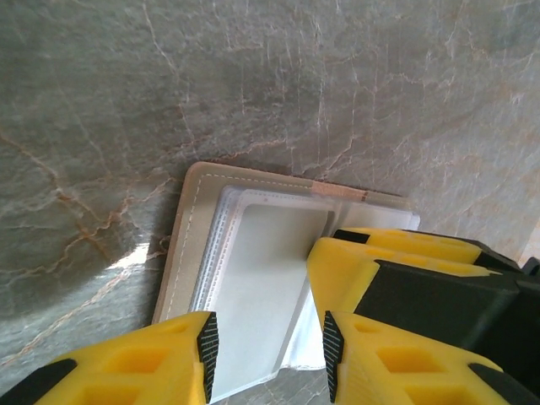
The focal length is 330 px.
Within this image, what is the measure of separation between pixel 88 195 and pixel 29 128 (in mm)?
21

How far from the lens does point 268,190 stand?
0.411 feet

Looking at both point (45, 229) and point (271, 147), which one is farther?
point (271, 147)

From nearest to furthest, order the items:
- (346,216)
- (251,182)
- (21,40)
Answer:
(21,40) → (251,182) → (346,216)

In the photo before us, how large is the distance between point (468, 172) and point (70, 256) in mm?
277

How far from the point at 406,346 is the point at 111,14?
0.328 ft

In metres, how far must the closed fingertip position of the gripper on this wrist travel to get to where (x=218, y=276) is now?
0.035

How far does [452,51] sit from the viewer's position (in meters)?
0.179

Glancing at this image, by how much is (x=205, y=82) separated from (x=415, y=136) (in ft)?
0.446

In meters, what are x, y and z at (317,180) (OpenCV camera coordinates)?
(0.023, -0.010, 0.147)

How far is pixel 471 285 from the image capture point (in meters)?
0.093

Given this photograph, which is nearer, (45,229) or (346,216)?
(45,229)

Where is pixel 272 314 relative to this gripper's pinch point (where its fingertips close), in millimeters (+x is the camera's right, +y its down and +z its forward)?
(2, 16, 57)

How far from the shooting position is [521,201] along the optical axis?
41.3 cm

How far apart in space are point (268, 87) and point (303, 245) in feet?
0.226

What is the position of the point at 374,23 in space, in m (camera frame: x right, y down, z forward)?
(0.044, -0.073, 0.133)

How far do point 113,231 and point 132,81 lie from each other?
4.3cm

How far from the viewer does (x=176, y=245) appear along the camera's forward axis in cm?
10.9

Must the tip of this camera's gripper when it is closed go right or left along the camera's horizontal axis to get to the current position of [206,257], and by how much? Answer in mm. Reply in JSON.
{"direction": "left", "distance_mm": 22}

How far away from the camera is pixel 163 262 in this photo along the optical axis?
0.111 meters

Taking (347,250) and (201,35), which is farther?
(347,250)

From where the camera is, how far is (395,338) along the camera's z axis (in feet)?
0.237

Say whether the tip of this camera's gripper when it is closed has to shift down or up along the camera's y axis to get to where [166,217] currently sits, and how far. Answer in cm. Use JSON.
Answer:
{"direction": "up", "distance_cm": 3.0}

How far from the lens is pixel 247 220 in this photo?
0.122m

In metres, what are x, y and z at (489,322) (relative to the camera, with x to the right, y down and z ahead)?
(0.062, 0.033, 0.092)

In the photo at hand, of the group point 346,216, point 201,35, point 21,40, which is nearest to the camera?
point 21,40

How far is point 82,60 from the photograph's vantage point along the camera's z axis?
77mm
